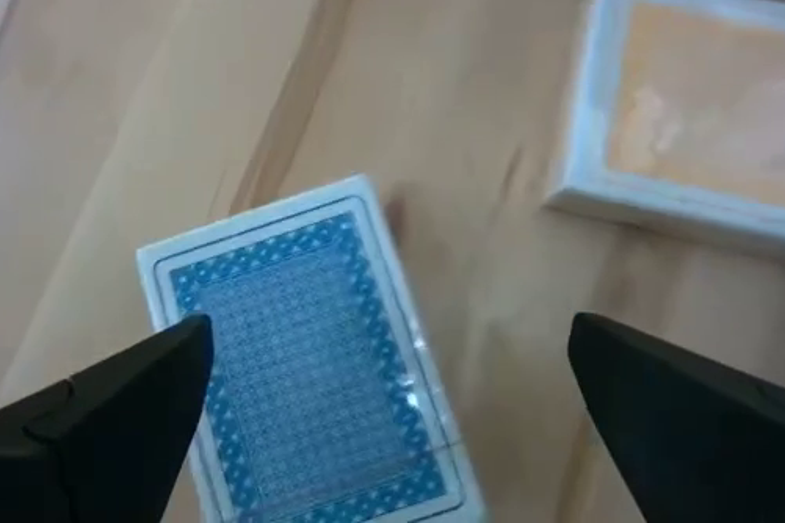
Measured against the claw, the blue-backed playing card at x=329, y=445 lies left.
For the fingers to point right at the blue-backed playing card at x=329, y=445, the wrist-cam view says move down.
